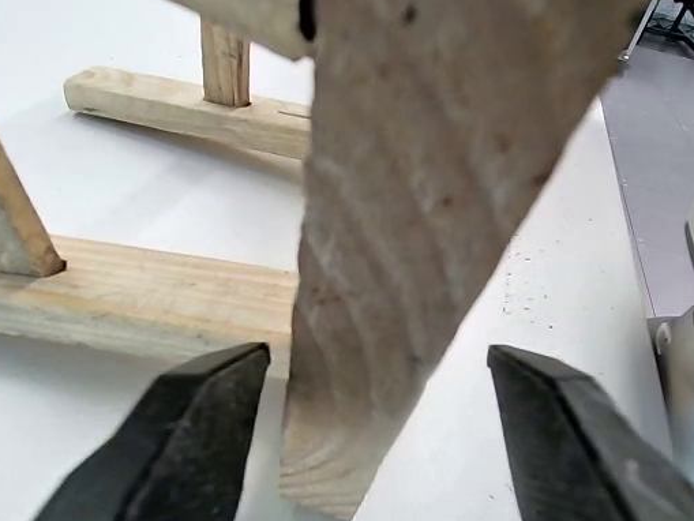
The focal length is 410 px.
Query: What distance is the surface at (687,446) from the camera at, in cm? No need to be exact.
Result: approximately 15 centimetres
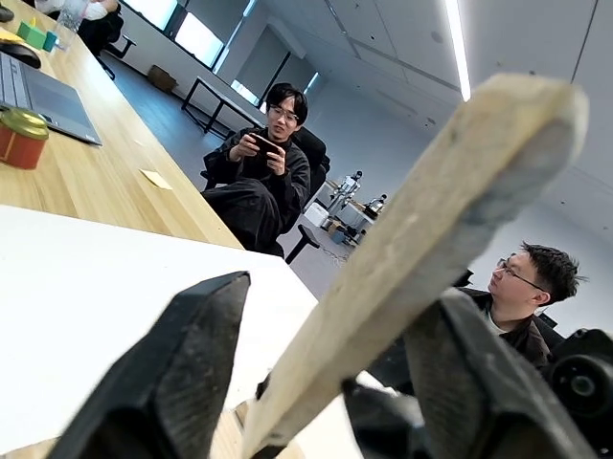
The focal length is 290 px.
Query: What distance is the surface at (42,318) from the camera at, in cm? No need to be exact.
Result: approximately 26 centimetres
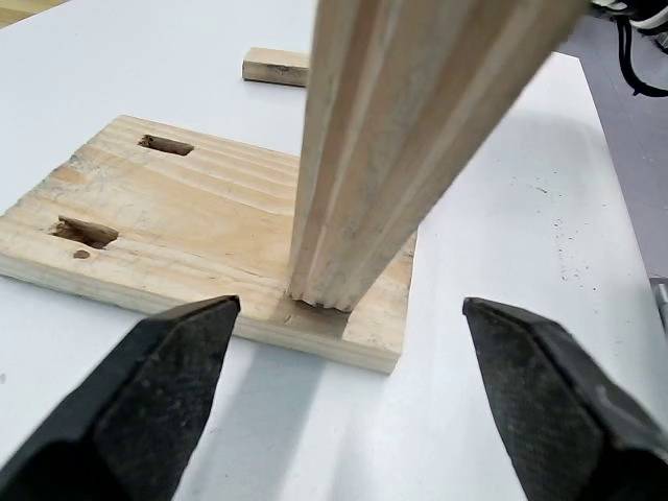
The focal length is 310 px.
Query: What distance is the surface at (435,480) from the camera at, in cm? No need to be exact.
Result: approximately 15 centimetres
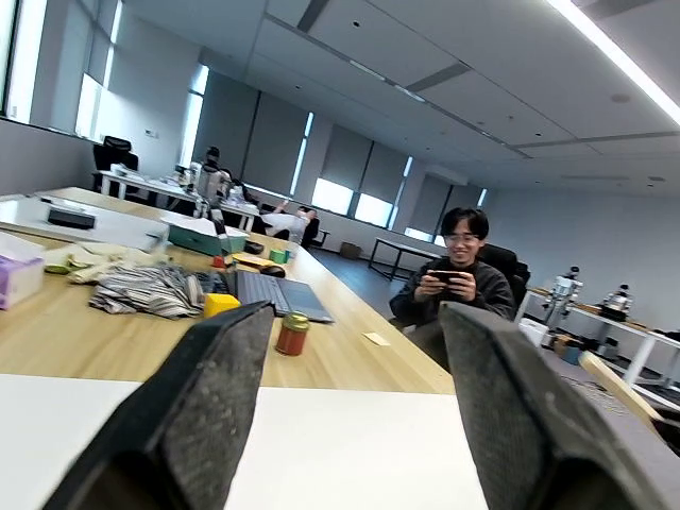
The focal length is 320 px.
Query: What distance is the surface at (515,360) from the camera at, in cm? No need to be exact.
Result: approximately 6 centimetres
